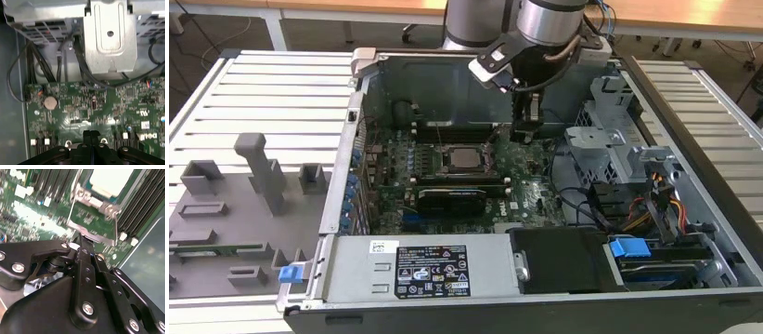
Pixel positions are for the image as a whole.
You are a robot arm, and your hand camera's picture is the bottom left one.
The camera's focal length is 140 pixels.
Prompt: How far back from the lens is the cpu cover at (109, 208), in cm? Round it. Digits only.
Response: 19

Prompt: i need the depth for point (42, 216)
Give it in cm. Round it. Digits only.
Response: 19

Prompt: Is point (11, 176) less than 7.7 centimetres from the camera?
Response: no

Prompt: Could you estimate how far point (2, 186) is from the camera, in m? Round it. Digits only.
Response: 0.17

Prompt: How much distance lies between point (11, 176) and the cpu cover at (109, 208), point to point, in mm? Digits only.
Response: 132

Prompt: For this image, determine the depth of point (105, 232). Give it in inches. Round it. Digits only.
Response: 8

